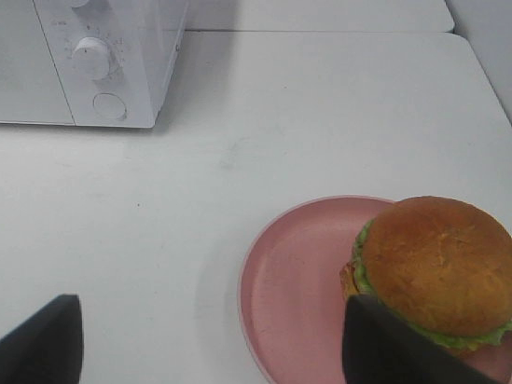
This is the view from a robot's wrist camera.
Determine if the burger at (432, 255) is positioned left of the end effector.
No

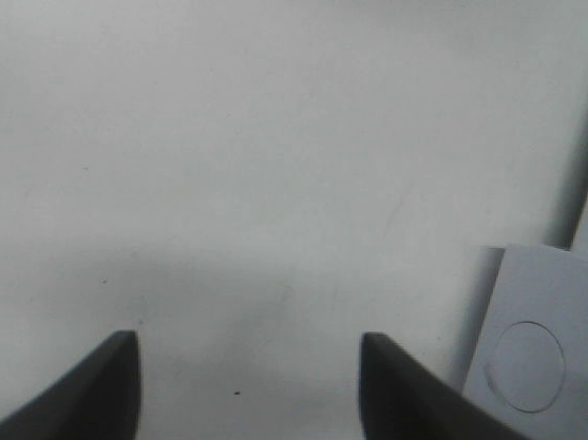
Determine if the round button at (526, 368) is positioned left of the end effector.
No

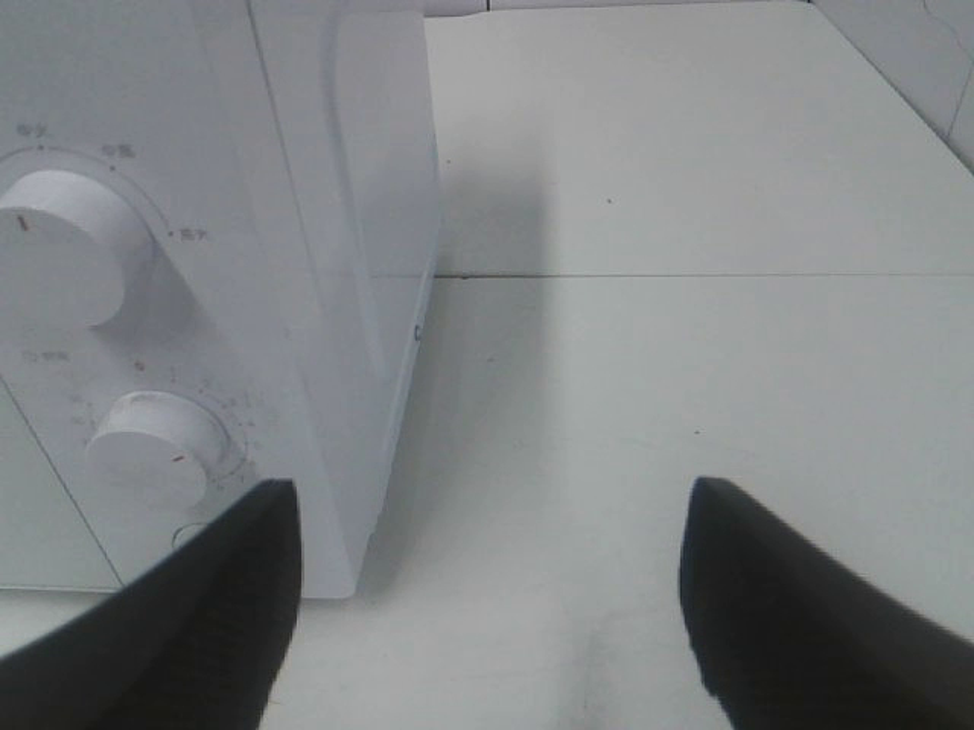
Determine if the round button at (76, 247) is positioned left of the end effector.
Yes

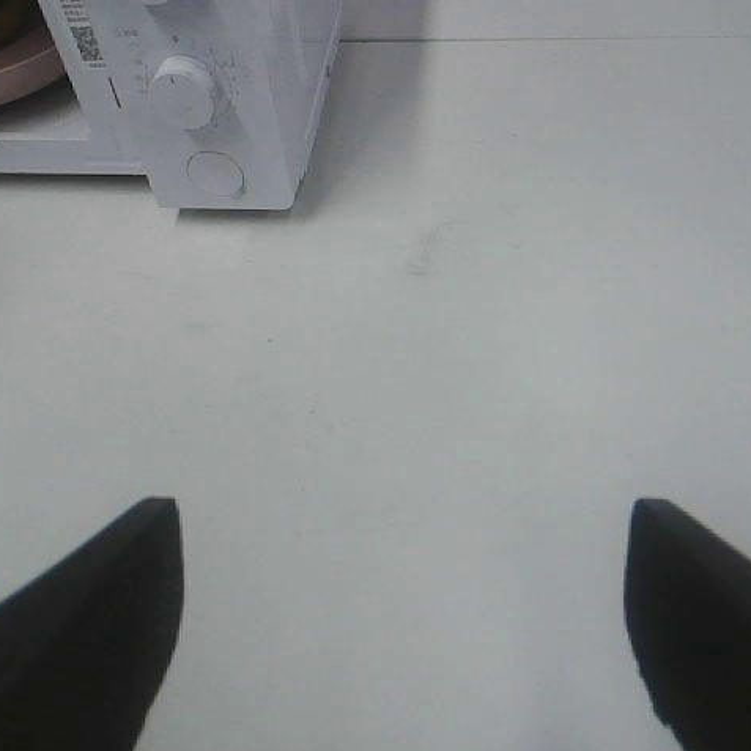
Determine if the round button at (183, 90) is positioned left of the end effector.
Yes

